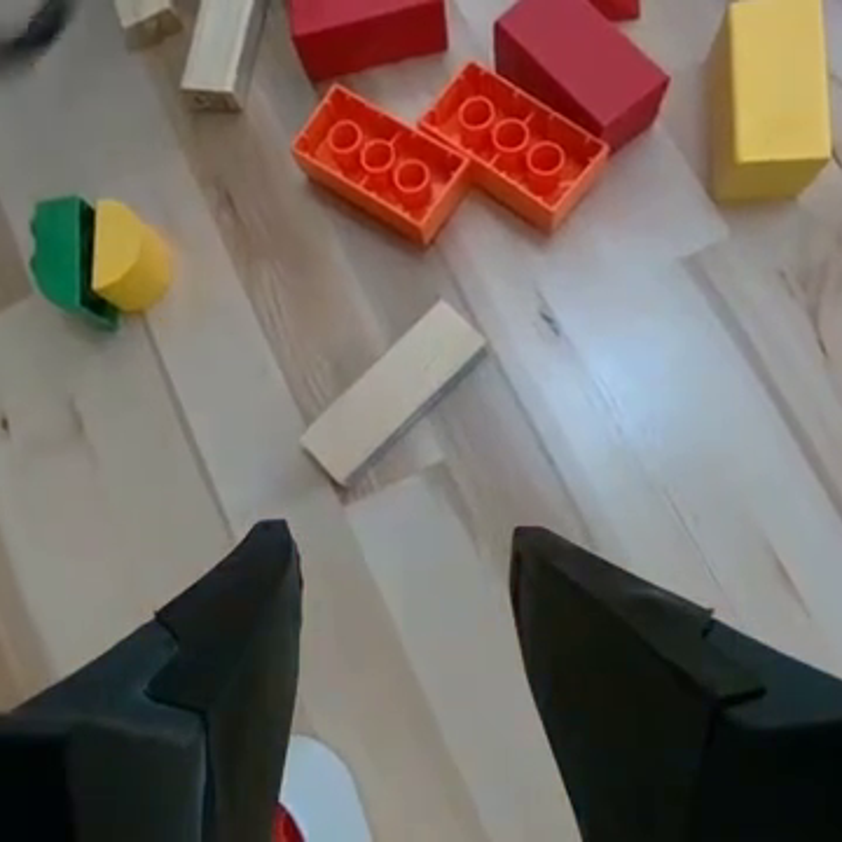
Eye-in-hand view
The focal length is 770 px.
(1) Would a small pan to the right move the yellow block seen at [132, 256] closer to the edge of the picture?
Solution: yes
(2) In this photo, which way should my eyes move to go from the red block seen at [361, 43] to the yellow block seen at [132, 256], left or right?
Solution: left
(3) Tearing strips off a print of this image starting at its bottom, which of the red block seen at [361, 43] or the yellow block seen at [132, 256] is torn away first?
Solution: the yellow block
